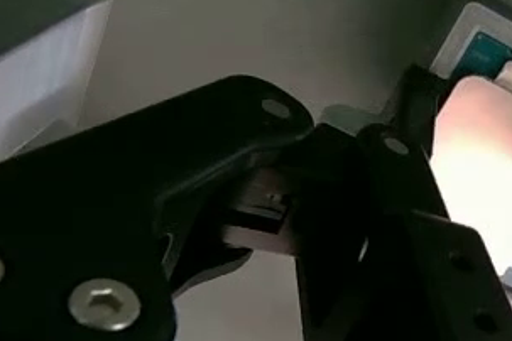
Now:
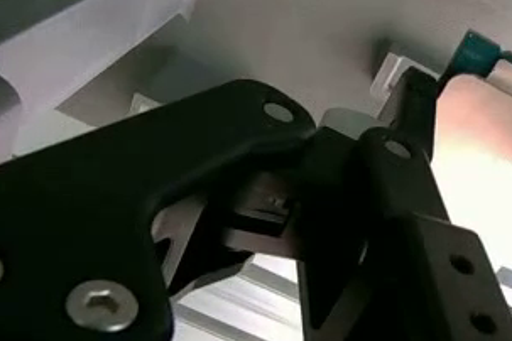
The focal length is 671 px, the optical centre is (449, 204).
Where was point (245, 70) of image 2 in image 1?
hidden
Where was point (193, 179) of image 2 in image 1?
on the gripper
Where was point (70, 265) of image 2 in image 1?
on the gripper
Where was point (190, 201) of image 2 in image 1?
on the gripper
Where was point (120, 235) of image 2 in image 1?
on the gripper
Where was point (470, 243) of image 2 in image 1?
on the gripper
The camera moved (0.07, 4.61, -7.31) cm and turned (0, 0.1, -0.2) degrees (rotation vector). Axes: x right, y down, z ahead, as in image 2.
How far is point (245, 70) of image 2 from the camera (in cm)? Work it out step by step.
Match in image 1: hidden, so can't triangulate
Depth by eye: about 24.4 cm
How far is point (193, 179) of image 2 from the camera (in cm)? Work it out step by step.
Match in image 1: it moves with the camera, so can't triangulate
Depth by eye: about 8.8 cm
